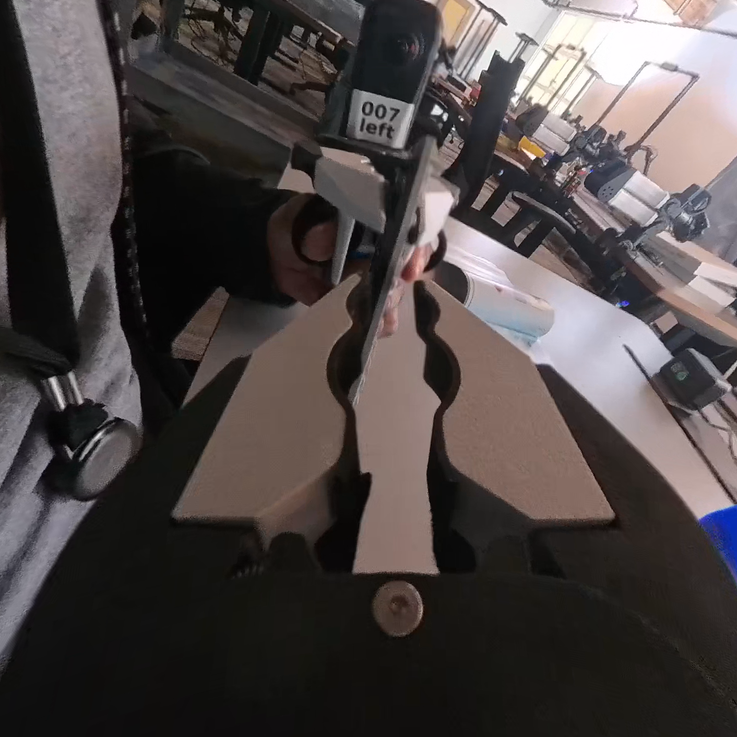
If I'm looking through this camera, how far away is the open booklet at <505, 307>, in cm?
About 46 cm from the camera.
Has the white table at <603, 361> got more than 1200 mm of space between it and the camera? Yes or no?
no
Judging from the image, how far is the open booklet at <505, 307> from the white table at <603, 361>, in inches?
Approximately 9 in.
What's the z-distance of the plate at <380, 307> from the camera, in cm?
Maybe 14 cm.
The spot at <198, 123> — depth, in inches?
It's roughly 70 in from the lens.
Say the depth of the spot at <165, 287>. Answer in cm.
Around 30 cm.
